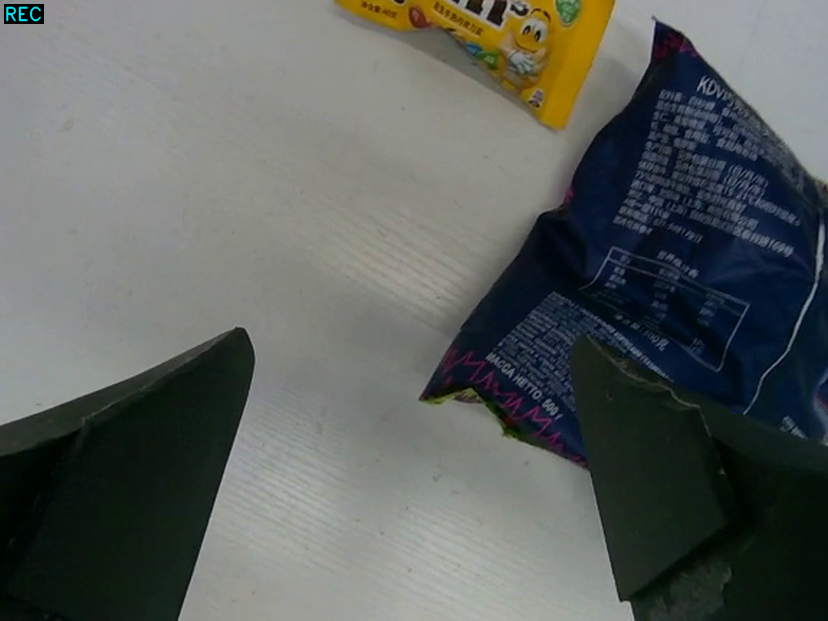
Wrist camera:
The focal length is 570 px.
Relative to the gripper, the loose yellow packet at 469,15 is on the right.
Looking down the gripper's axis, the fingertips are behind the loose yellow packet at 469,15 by 0.183m.
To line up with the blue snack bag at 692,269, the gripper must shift right.
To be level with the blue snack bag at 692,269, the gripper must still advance 0.074m.
